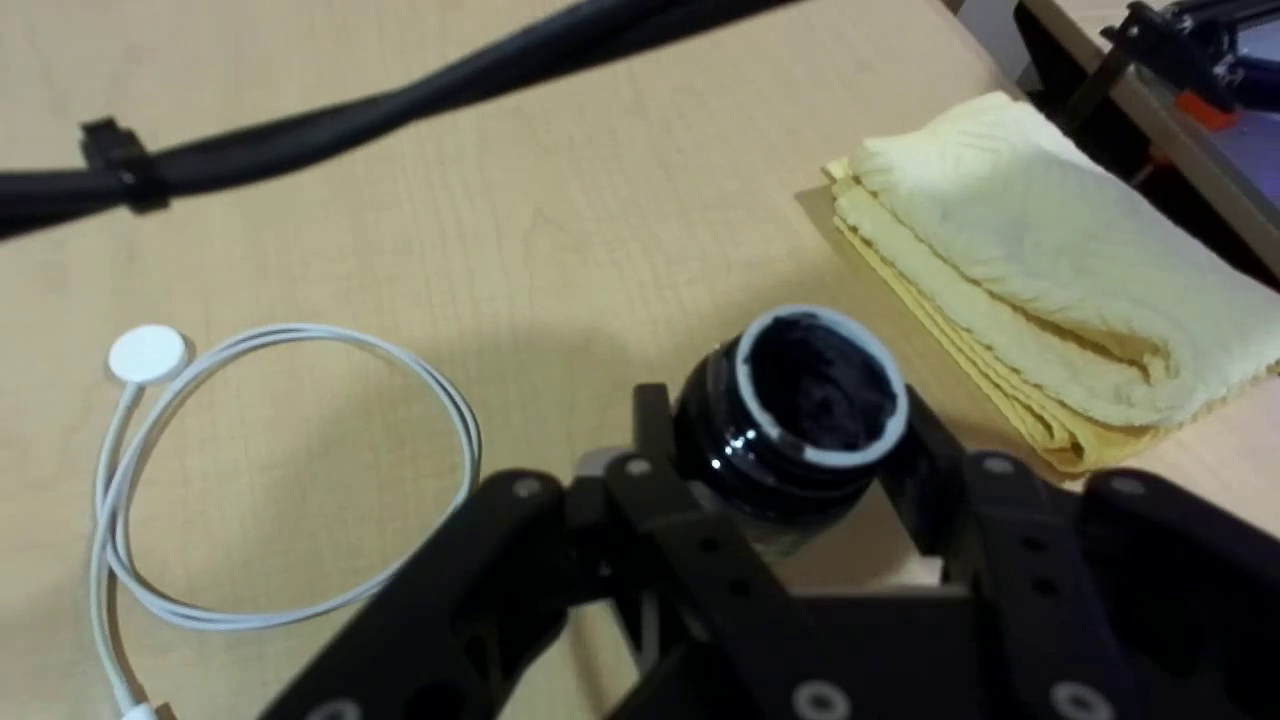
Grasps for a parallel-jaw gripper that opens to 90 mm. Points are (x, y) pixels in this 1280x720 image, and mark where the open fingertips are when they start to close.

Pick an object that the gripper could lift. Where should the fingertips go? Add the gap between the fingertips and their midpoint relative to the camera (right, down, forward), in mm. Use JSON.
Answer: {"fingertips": [[1110, 365], [1208, 361]], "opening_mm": 47, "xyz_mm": [225, 1, 320]}

